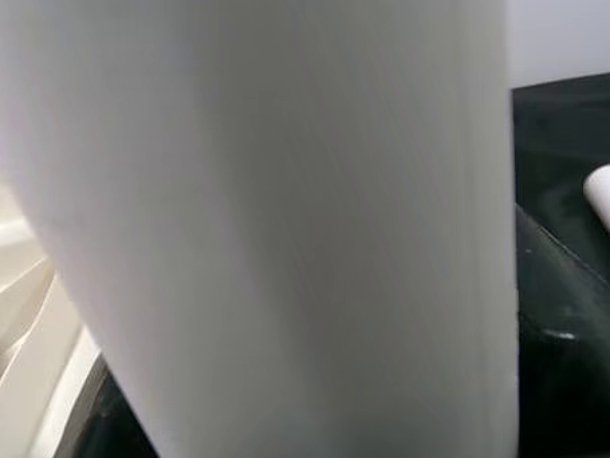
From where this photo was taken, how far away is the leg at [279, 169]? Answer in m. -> 0.049m
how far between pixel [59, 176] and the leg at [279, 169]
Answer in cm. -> 2.1cm
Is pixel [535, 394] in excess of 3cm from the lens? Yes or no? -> yes
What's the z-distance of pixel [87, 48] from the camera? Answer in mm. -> 42mm
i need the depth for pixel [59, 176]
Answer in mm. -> 50mm
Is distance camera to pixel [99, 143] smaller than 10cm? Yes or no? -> yes
